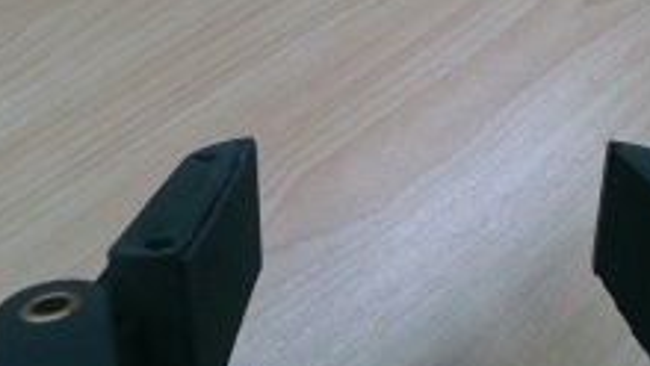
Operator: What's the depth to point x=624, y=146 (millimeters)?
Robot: 94 millimeters.
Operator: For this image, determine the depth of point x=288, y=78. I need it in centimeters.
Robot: 19.0 centimeters.
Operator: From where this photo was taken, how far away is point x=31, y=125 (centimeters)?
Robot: 19.3 centimeters.
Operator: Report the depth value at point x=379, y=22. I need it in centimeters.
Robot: 20.0 centimeters.
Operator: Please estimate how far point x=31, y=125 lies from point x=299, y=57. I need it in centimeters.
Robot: 8.1 centimeters.
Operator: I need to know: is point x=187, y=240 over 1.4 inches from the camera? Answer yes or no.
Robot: Yes.
